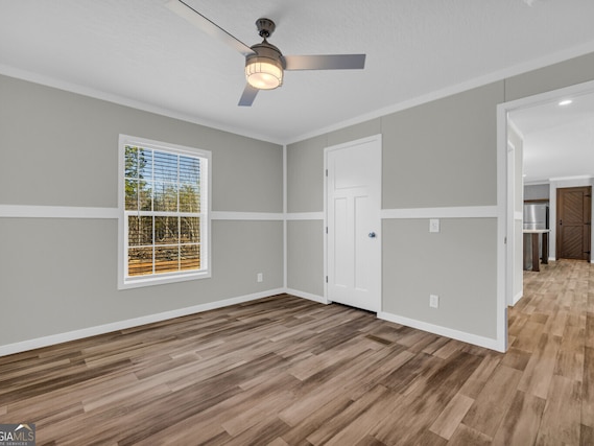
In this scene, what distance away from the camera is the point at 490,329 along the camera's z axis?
2.66m

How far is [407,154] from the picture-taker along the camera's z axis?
10.8 ft

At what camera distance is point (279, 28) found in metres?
2.06

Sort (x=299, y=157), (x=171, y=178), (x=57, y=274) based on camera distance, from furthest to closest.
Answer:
(x=299, y=157)
(x=171, y=178)
(x=57, y=274)

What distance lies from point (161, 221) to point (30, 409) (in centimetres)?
212

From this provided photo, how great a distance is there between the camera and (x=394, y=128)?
340 cm

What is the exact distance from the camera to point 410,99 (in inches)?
127

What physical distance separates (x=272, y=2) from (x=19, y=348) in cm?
358

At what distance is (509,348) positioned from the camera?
2668 mm

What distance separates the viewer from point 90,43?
7.41 feet

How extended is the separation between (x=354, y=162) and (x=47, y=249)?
3512 millimetres

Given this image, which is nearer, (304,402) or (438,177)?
(304,402)

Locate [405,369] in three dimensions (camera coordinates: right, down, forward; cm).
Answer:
(89, 119, 232)

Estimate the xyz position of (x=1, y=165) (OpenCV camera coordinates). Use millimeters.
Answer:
(-2637, -514, 2626)

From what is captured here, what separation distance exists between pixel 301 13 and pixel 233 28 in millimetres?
519

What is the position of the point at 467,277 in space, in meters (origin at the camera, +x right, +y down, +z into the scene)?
(1.69, 0.54, 2.81)

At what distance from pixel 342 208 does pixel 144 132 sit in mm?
2652

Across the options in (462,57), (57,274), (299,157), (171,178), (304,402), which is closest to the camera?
(304,402)

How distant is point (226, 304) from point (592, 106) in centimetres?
512

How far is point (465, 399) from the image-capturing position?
1915 millimetres

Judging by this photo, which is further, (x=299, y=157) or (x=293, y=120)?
(x=299, y=157)

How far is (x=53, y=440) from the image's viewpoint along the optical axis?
1.61 meters

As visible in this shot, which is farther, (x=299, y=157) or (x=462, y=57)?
(x=299, y=157)
